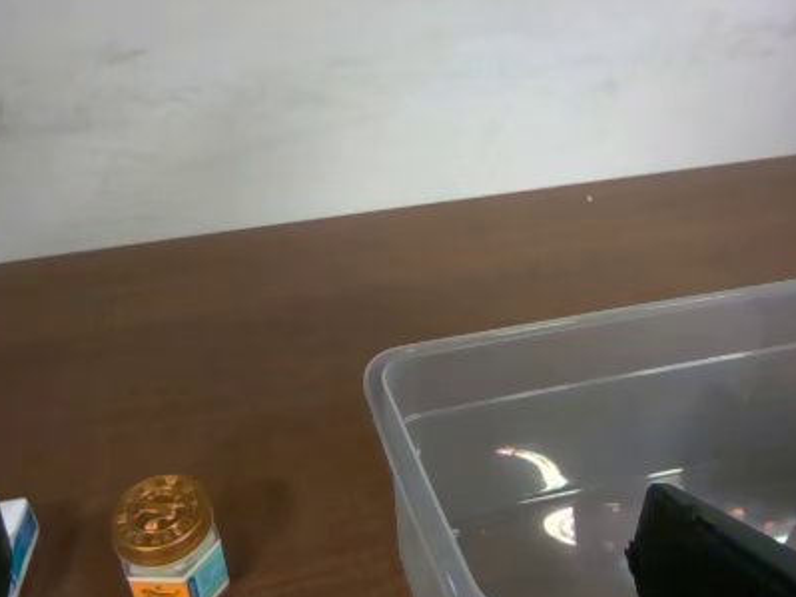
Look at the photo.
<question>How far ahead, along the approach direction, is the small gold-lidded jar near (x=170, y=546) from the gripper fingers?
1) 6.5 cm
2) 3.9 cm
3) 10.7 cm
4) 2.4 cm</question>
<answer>3)</answer>
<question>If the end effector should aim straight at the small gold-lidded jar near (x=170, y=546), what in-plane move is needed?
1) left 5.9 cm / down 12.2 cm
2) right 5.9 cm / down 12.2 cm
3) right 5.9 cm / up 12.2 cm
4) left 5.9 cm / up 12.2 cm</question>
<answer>1)</answer>
